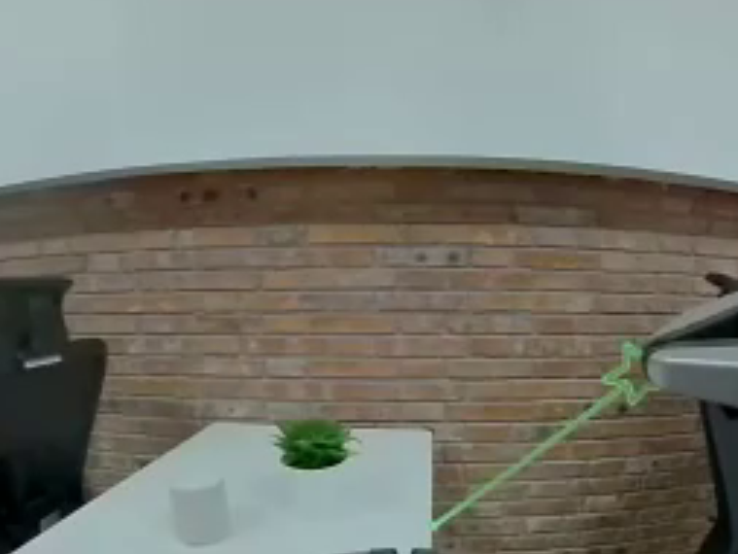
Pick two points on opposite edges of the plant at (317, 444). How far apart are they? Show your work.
Actual size ≈ 12.9 cm
Endpoints: (275, 444), (354, 444)
Apparent size = 354 - 275 = 79 px
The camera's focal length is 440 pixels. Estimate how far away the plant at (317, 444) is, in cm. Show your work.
Depth = focal length * actual size / apparent size = 440 * 12.9 / 79 = 71.8 cm
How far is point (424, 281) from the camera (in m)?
1.151
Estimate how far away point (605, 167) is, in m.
1.005
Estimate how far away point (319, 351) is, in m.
1.168
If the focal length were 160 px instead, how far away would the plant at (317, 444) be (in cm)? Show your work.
Depth = focal length * actual size / apparent size = 160 * 12.9 / 79 = 26.1 cm
